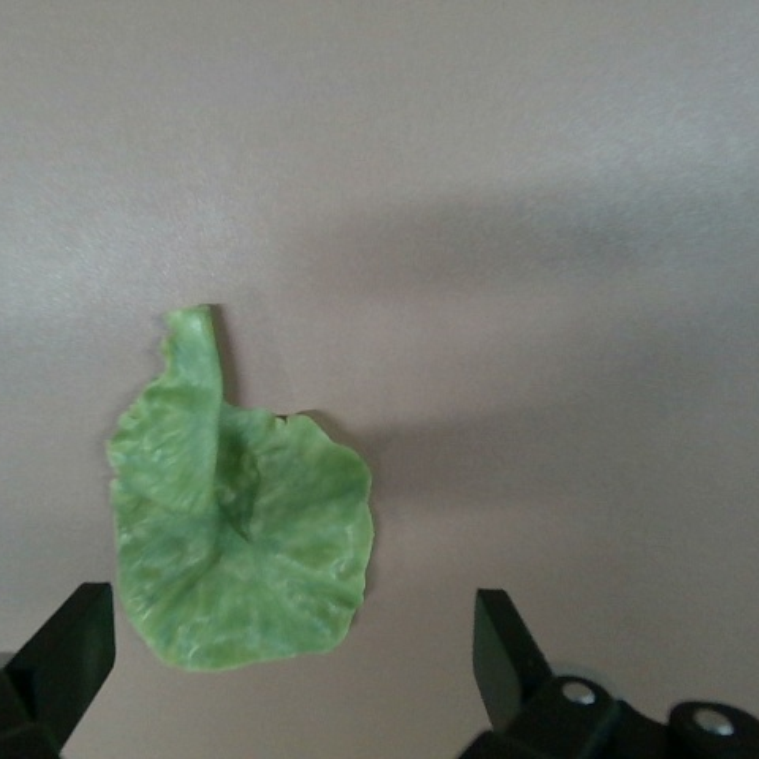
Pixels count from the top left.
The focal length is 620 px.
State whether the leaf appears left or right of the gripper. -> left
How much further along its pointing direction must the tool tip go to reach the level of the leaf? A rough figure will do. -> 79 mm
